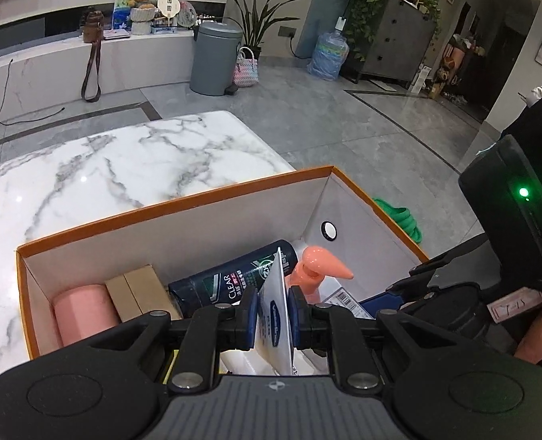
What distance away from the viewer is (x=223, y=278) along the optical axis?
0.27 meters

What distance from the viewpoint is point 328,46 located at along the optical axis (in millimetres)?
2120

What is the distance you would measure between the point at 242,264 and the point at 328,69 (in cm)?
241.9

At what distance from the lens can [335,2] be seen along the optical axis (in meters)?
2.00

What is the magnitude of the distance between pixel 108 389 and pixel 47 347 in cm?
13.7

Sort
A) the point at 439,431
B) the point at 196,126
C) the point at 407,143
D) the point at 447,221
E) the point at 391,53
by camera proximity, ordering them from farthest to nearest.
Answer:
the point at 391,53
the point at 407,143
the point at 447,221
the point at 196,126
the point at 439,431

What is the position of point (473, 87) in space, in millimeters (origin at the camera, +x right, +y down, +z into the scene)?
(3265, -2156, 3668)

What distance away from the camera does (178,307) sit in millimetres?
241

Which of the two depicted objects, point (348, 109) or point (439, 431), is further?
point (348, 109)

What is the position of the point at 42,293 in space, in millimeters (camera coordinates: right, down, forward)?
(-170, 54, 169)

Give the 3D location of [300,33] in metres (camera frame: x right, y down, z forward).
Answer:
(0.234, -1.533, 2.114)

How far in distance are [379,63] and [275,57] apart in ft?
3.47

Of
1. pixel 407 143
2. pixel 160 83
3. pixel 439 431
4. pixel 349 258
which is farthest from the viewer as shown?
pixel 407 143

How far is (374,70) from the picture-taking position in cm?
250.0

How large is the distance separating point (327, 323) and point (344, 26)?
9.026 ft

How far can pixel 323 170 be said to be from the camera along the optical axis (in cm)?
29.0

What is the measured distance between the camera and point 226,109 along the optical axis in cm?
145.4

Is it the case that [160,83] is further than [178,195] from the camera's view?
Yes

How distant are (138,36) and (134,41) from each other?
66 millimetres

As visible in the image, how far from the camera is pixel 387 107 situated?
2.23m

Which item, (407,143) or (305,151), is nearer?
(305,151)

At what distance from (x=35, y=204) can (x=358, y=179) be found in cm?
121.4

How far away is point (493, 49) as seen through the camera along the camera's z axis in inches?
130.50
